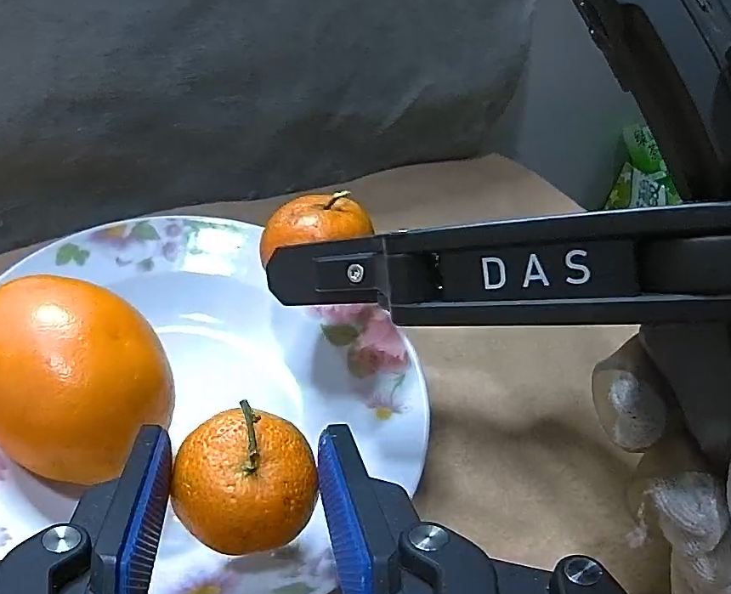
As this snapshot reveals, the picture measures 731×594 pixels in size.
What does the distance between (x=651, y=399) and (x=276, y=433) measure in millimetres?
95

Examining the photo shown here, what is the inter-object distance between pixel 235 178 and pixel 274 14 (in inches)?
3.91

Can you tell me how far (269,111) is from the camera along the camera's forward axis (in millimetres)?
275

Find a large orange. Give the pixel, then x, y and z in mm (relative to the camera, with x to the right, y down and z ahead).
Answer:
(64, 378), at (-79, 22, 122)

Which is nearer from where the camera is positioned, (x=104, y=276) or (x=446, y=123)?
(x=104, y=276)

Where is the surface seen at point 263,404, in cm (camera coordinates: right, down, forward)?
(-3.8, 4.1, 19.4)

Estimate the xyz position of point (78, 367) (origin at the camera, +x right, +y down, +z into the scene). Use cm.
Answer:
(-7.6, 1.9, 12.4)

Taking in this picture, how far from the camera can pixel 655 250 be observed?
0.078m

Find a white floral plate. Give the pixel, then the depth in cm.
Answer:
(220, 284), 22.2 cm

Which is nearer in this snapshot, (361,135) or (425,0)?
(425,0)

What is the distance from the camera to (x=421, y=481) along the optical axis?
191 mm

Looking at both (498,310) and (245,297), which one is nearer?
(498,310)

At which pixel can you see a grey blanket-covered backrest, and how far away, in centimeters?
[52,47], 17.5 centimeters

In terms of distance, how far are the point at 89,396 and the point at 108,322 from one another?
0.078ft

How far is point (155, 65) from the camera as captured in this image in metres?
0.214

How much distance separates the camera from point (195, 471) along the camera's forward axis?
107 mm

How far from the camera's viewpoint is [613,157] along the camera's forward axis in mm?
637

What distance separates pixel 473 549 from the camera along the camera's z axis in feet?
0.257

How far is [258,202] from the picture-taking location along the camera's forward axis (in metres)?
0.312

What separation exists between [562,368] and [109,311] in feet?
0.712

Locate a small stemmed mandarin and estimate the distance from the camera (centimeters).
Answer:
(243,484), 10.5 centimeters
